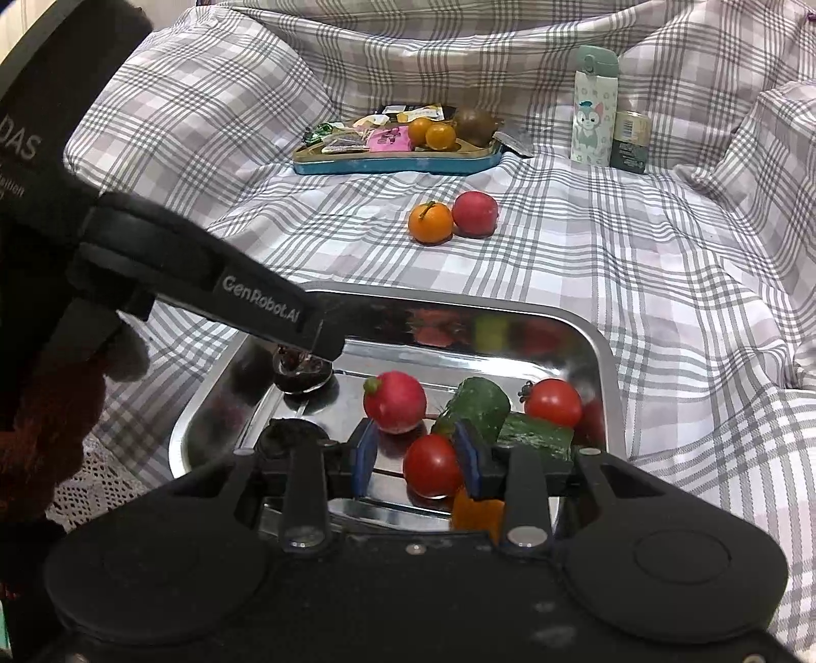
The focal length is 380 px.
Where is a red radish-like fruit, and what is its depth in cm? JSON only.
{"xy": [396, 403], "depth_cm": 20.6}
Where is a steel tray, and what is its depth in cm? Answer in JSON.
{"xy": [607, 357], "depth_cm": 21.9}
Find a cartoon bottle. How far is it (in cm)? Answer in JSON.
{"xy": [594, 118], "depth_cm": 43.2}
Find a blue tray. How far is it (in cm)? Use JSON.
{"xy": [398, 163], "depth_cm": 46.4}
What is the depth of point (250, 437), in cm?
23.3
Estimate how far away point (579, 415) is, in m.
0.205
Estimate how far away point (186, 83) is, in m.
0.407
